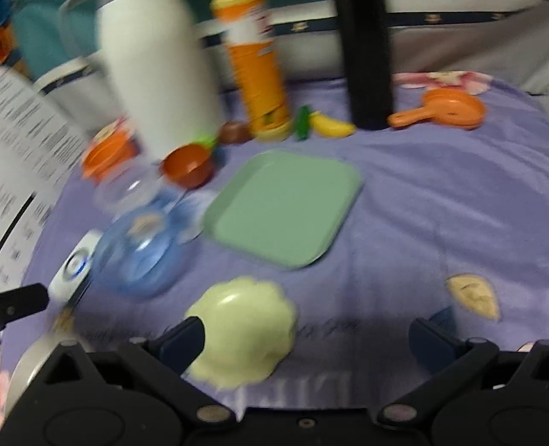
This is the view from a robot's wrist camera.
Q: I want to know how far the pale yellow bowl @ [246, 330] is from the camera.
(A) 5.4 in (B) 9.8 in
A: B
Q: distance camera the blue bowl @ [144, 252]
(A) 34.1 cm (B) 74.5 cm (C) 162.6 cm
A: A
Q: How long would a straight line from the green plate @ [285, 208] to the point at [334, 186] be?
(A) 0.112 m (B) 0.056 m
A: B
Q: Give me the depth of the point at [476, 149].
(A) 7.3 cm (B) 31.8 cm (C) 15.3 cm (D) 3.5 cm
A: B
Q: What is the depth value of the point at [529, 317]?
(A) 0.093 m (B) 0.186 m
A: B
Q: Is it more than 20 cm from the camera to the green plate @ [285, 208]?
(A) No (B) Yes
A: B
